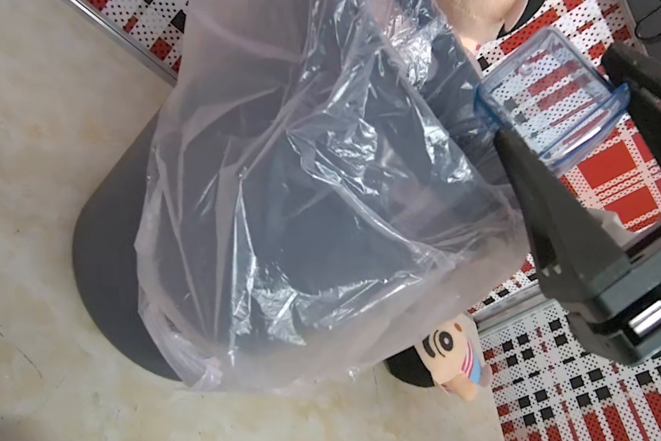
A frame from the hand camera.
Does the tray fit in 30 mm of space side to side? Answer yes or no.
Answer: No.
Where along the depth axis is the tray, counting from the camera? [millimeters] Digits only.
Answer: 222
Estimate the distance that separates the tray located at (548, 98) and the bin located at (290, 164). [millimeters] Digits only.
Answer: 124
